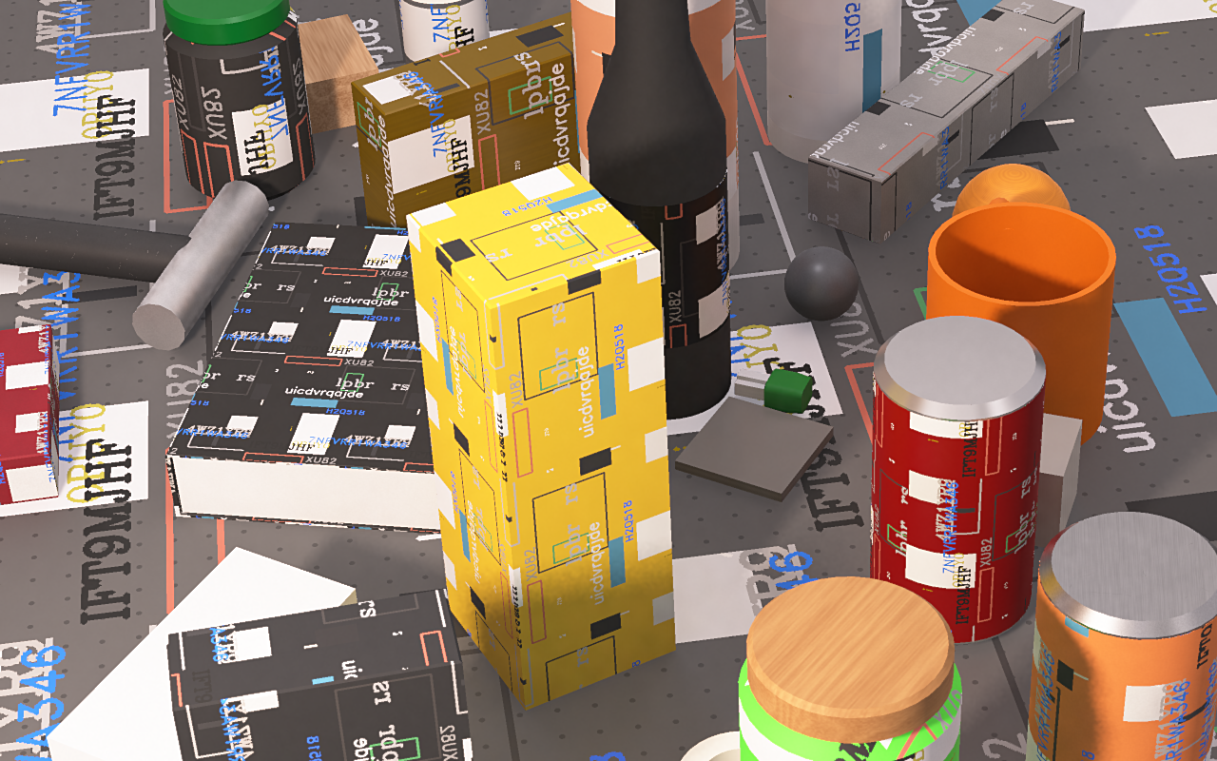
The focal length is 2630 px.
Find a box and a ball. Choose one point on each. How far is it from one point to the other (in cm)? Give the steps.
Box: pixel (943, 117), depth ≈ 131.9 cm
Ball: pixel (821, 283), depth ≈ 122.5 cm
Offset in the image plane ≈ 11.1 cm
Depth offset = 131.9 - 122.5 = 9.4 cm
Total distance = √(offset in the image plane² + depth offset²) = √(11.1² + 9.4²) = 14.5 cm
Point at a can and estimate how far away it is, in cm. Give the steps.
Location: (957, 470)
Edge pixels: (872, 476), (1038, 483)
Span in the image = √((1038 - 872)² + (483 - 476)²) = 166 px
Physical span ≈ 6.5 cm
Depth = focal length × physical span / span in the image = 2630 × 6.5 / 166 = 103.0 cm
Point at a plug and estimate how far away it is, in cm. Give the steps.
Location: (776, 389)
Edge pixels: (735, 381), (811, 396)
Span in the image = √((811 - 735)² + (396 - 381)²) = 77 px
Physical span ≈ 3.5 cm
Depth = focal length × physical span / span in the image = 2630 × 3.5 / 77 = 119.5 cm
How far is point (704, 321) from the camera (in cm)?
116.7
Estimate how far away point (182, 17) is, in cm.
129.4
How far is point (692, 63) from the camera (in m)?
1.108
